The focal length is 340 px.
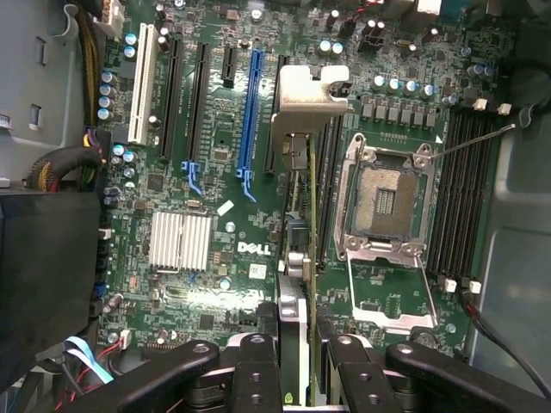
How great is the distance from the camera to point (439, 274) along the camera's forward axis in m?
0.27

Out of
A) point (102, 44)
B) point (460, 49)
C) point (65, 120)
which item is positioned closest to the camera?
point (65, 120)

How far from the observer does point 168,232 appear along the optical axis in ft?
0.85

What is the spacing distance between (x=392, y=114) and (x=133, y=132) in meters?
0.20

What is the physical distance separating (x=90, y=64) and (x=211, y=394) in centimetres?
24.1

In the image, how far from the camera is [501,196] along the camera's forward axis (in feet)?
0.90

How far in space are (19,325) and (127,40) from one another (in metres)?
0.20

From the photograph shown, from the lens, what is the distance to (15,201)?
0.15 m

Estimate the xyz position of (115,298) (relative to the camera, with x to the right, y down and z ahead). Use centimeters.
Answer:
(-12.2, 6.8, 25.8)

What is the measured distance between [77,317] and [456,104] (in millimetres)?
318

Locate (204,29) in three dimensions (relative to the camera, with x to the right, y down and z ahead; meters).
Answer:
(-0.054, -0.139, 0.257)

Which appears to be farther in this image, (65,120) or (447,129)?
(447,129)

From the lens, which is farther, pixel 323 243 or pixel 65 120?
pixel 323 243

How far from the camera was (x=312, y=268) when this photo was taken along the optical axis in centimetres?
14.7

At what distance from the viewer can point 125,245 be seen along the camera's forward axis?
0.26 m

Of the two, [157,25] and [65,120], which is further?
[157,25]

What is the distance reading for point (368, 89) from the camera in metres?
0.27

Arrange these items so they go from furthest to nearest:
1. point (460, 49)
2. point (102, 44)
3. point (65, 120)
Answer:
point (460, 49) → point (102, 44) → point (65, 120)

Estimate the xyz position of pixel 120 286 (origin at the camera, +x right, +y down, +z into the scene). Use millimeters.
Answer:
(-122, 60, 266)

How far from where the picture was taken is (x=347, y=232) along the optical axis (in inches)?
10.74

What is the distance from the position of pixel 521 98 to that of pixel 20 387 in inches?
16.12

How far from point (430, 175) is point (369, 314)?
0.12 m

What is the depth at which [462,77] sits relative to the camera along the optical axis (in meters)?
0.27
